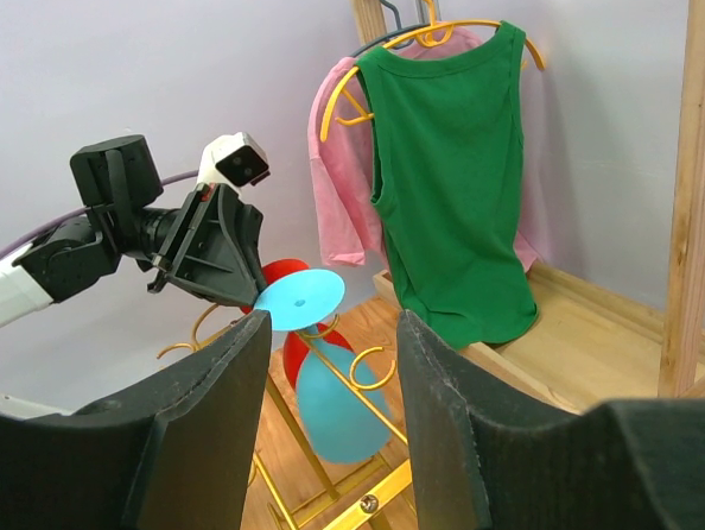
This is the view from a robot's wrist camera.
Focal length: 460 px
### Determine the distance from pixel (x=388, y=89) to pixel (x=656, y=420). In inches, please.
24.4 in.

### Can you tell if pixel (x=388, y=89) is more than 50 in away from the camera? Write 1 for yes and 0 for no.
0

### What depth does the camera see pixel (x=542, y=150) at in inches?
31.5 in.

### Say the depth of pixel (x=58, y=231). In inches, please.
17.2 in.

### Tell me the distance from the viewpoint to pixel (x=115, y=69). In inches, please.
27.3 in.

### Estimate the distance from the camera to pixel (x=10, y=115). In inches, please.
25.9 in.

### Which lies at the greater depth: pixel (x=25, y=385) or pixel (x=656, y=420)?
Pixel (x=25, y=385).

